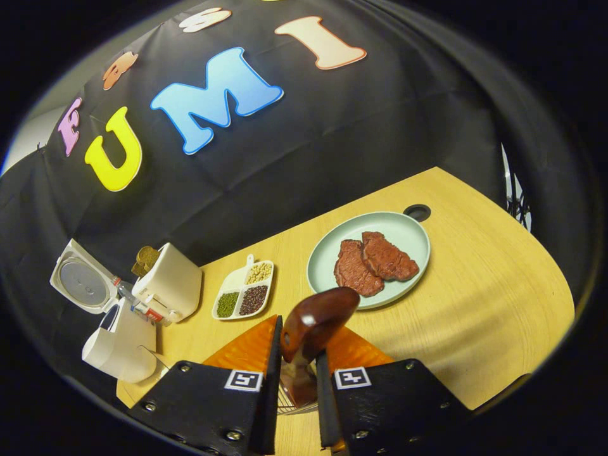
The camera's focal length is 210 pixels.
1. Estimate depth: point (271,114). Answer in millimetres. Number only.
452
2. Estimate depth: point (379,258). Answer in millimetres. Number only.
273
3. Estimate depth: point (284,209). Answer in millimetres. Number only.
609
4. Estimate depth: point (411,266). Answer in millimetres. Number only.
241
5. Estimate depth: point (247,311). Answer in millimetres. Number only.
342
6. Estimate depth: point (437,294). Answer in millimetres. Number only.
207
